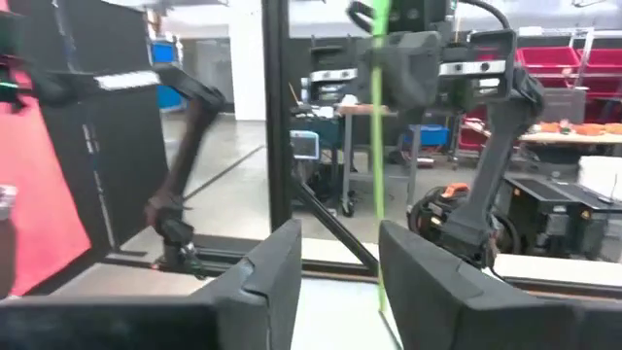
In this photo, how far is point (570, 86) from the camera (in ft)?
11.04

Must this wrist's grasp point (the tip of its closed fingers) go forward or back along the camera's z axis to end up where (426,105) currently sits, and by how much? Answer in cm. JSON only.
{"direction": "forward", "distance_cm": 14.4}

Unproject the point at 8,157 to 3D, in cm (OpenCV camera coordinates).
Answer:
(-157.7, -9.6, 160.9)

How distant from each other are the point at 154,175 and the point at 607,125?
3946 millimetres

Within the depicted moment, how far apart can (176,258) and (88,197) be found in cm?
186.3

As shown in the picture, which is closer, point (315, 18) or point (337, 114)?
point (337, 114)

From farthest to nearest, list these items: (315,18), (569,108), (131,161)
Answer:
(315,18) > (569,108) > (131,161)

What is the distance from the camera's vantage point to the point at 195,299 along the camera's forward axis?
35mm

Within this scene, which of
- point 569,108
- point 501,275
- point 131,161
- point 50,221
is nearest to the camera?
point 501,275

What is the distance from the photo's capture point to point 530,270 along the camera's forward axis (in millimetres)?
661

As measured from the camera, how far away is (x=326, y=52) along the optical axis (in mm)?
305

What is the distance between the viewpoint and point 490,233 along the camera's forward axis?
1.822ft

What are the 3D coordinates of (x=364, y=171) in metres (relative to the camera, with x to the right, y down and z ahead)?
(0.473, -0.045, 2.859)

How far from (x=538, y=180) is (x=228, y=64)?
393.1 cm

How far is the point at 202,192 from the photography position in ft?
10.83

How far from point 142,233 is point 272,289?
286.1cm

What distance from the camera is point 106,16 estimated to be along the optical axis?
83.55 inches

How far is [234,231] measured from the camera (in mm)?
2519

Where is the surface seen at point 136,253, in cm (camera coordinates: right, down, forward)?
(-127.6, 55.5, 225.4)

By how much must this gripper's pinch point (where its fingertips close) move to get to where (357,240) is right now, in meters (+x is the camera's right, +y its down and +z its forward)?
(0.076, 0.107, 0.505)

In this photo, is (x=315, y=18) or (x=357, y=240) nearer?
(x=357, y=240)

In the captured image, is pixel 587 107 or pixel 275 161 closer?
pixel 275 161

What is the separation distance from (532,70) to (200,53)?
13.684 ft

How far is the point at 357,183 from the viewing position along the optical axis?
10.681 ft

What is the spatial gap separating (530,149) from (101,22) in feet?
11.94

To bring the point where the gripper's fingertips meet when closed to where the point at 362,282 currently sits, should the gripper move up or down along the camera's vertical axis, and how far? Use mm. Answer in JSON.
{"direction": "down", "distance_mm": 193}

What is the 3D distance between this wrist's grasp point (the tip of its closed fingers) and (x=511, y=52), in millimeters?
243
